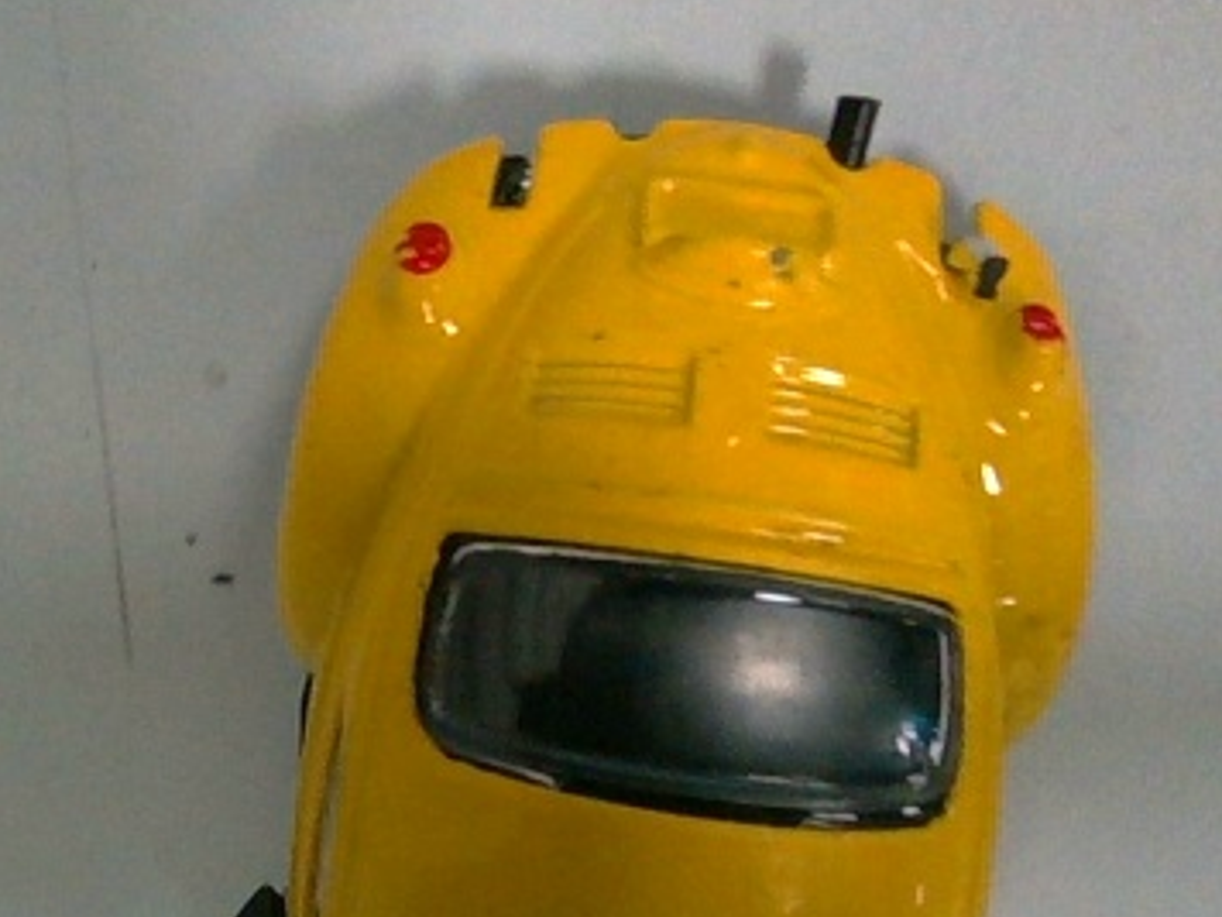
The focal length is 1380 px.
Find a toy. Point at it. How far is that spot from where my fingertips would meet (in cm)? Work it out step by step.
Where the fingertips would meet: at (551, 896), depth ≈ 10.2 cm
Toy: at (657, 795), depth ≈ 6.8 cm
Ahead = object depth - fingertip depth = 6.8 - 10.2 = -3.4 cm
Right of the fingertips ≈ 0.2 cm
Down from the fingertips ≈ -1.2 cm
Total distance = √(ahead² + right² + down²) = √((-3.4)² + 0.2² + (-1.2)²) = 3.6 cm
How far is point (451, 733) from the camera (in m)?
0.070
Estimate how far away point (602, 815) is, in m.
0.069
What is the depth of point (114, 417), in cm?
10.3
